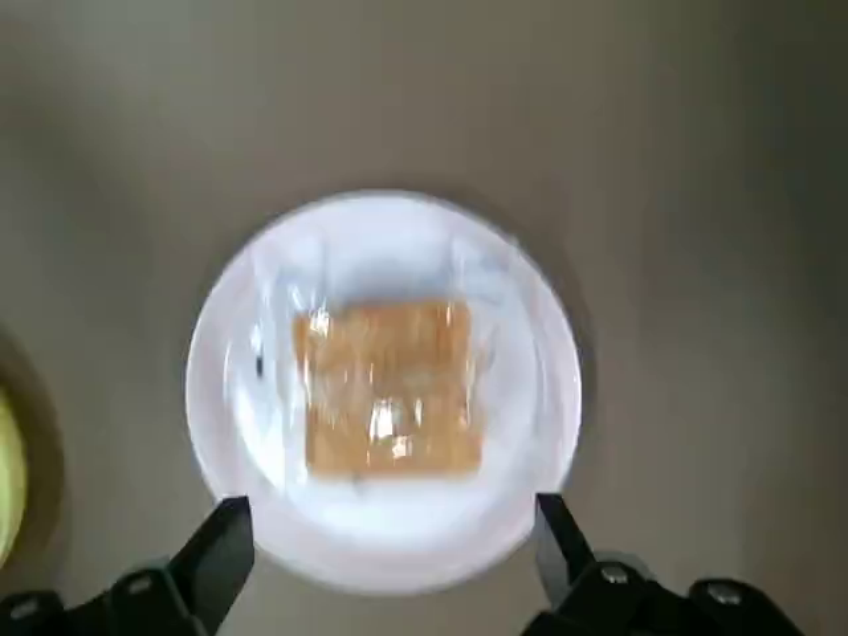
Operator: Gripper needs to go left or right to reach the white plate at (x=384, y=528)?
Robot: left
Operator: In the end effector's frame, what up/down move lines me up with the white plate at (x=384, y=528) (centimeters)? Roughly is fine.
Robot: 6 cm down
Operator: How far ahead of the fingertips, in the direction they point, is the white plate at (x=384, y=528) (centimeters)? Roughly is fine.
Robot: roughly 9 cm
